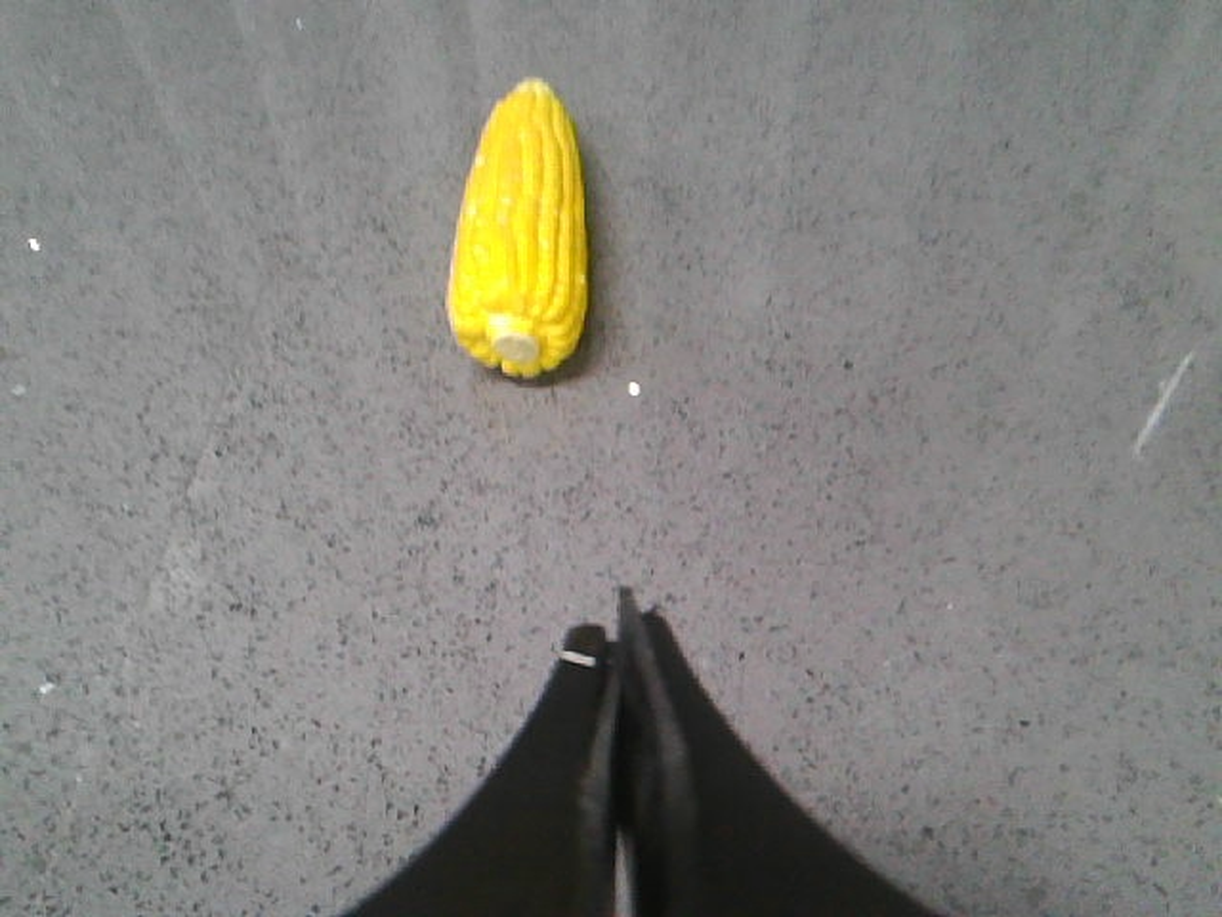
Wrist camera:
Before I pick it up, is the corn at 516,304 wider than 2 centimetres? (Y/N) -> Y.
